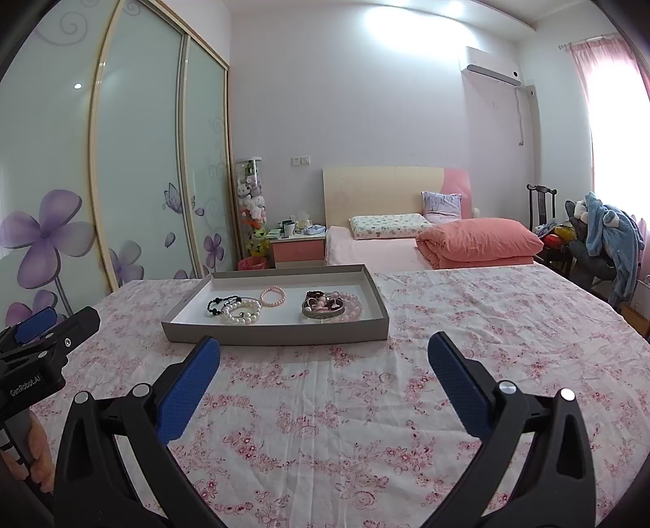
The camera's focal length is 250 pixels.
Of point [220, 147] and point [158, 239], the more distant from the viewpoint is point [220, 147].
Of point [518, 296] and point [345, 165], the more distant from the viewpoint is point [345, 165].
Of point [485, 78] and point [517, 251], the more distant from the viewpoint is point [485, 78].
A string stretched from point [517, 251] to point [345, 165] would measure 5 feet.
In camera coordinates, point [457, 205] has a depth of 7 feet.
